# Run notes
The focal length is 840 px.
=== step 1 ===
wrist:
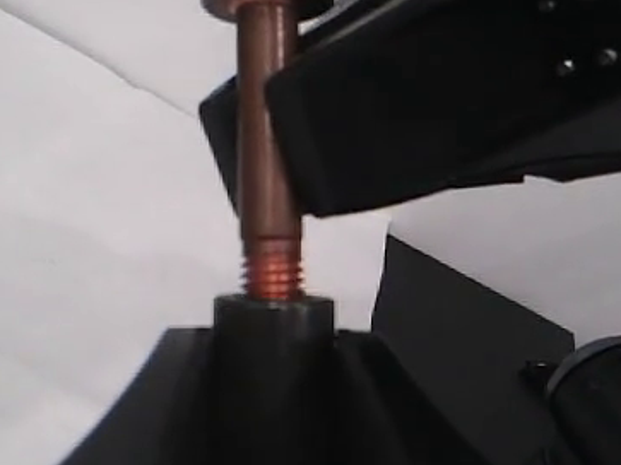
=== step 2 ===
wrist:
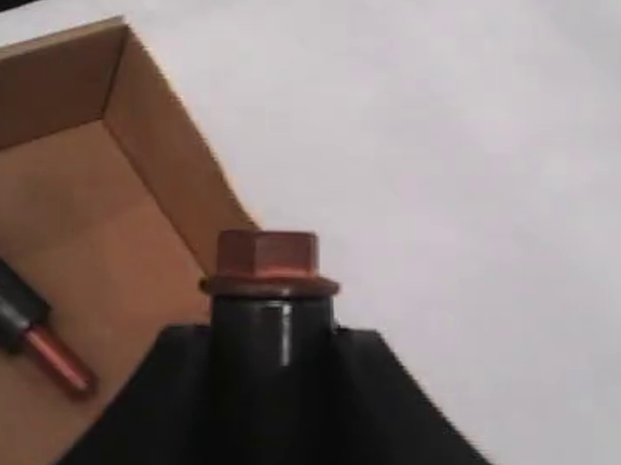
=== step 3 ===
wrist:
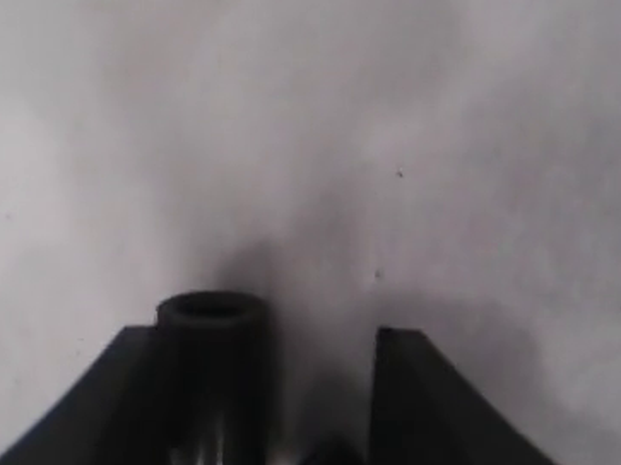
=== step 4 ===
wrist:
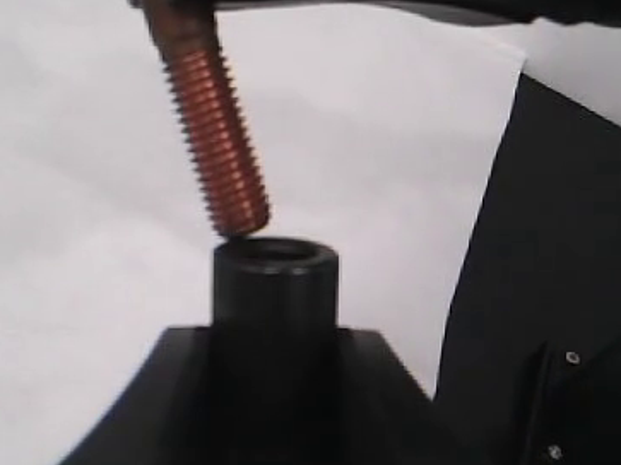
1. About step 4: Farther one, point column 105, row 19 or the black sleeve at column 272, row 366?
Looks like point column 105, row 19.
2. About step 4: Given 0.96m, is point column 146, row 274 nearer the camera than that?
Yes.
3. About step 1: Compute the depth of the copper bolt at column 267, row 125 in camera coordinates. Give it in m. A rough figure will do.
The depth is 0.12m.
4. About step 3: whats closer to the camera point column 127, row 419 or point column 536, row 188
Closer: point column 127, row 419
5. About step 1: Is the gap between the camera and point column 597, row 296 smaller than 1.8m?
Yes.
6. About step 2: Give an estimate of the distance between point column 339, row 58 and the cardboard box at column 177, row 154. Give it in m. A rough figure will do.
Around 0.11m, point to point.
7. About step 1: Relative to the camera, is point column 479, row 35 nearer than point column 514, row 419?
Yes.
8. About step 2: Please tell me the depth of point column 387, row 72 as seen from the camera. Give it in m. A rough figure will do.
Close to 0.34m.
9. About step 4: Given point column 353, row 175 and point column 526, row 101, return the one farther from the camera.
Point column 526, row 101 is more distant.
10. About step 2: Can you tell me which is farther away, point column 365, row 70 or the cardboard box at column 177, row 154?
Probably point column 365, row 70.
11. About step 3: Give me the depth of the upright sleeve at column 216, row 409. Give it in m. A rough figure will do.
Looks like 0.12m.
